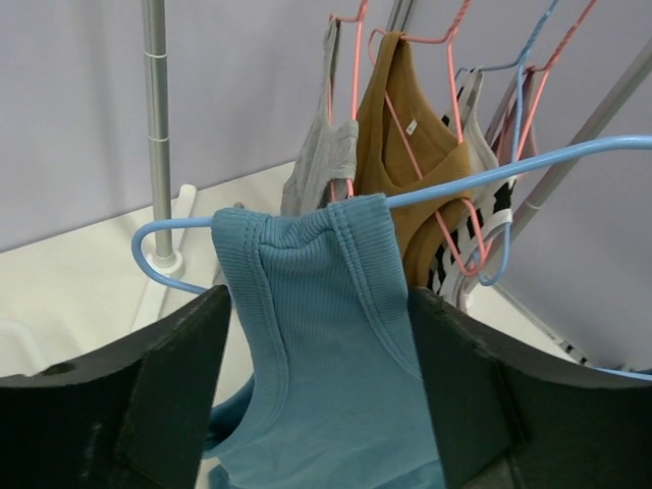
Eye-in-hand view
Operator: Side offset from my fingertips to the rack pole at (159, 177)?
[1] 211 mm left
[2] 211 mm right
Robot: [1]
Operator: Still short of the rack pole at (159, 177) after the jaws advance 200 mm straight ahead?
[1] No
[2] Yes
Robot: [2]
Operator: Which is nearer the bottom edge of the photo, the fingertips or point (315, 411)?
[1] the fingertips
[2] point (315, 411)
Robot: [2]
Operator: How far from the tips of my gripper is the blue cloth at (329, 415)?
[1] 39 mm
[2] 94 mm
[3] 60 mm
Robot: [2]
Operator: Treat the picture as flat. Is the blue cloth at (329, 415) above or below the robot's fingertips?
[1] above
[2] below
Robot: [2]
